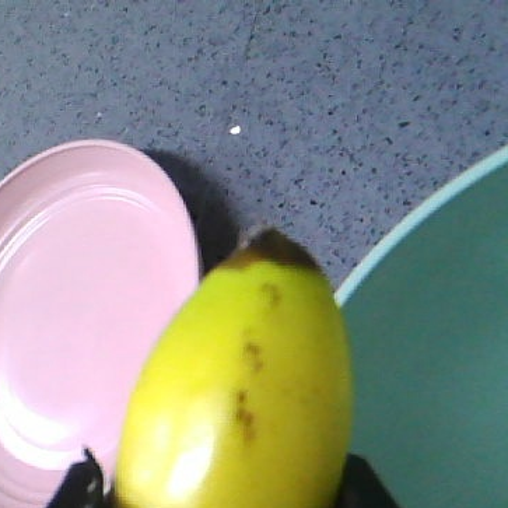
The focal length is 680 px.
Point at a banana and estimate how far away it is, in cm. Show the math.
Location: (237, 426)
Edges: (122, 438), (338, 479)
Size in pixels = sqrt((338 - 122)**2 + (479 - 438)**2) = 220 px
True size ~ 3.0 cm
Depth = focal length * true size / size in pixels = 680 * 3.0 / 220 = 9.3 cm
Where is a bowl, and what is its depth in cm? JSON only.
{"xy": [489, 308], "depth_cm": 19.9}
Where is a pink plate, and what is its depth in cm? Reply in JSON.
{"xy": [69, 269], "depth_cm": 37.7}
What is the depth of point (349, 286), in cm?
18.1
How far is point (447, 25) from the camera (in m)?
0.290
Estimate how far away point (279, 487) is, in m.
0.086
